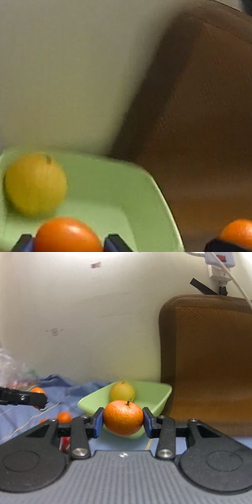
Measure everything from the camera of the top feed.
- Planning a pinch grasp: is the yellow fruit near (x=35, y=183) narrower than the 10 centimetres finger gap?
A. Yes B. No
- A
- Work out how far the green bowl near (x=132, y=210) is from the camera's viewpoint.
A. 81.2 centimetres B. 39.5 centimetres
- B
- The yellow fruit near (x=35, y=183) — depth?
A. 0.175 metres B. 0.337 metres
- B
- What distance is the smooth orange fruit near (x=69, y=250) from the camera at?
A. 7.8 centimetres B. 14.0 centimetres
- B
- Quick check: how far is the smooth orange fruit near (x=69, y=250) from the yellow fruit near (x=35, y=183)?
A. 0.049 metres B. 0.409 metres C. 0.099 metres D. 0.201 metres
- D
